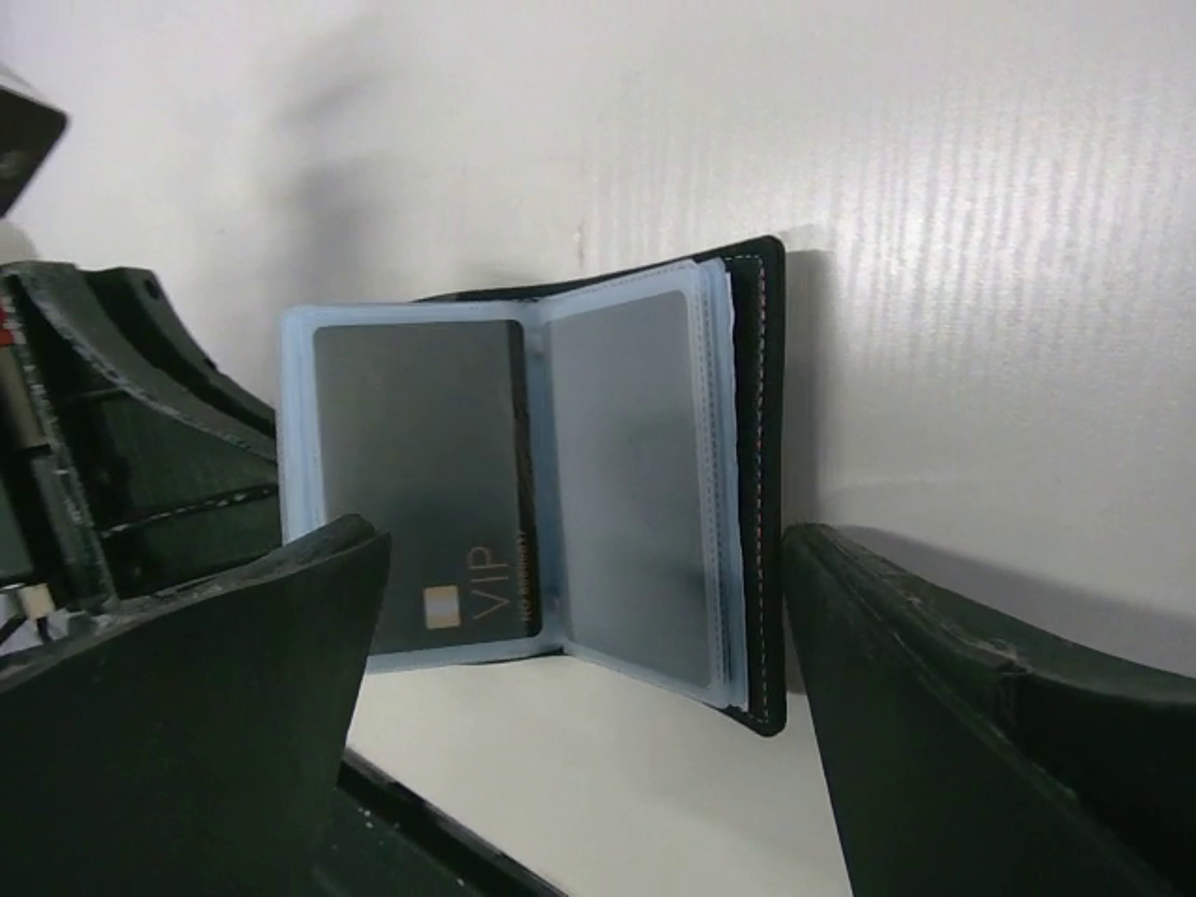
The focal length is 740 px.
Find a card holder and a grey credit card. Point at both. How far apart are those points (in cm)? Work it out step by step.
Card holder: pixel (638, 550), depth ~ 16.1 cm
Grey credit card: pixel (425, 453), depth ~ 17.4 cm
Offset across the image ~ 5.4 cm
Depth offset = 17.4 - 16.1 = 1.3 cm
Straight-line distance = sqrt(offset across the image**2 + depth offset**2) = sqrt(5.4**2 + 1.3**2) = 5.6 cm
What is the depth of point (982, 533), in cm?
13.9
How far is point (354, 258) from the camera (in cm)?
26.3
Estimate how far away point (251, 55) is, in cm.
30.1
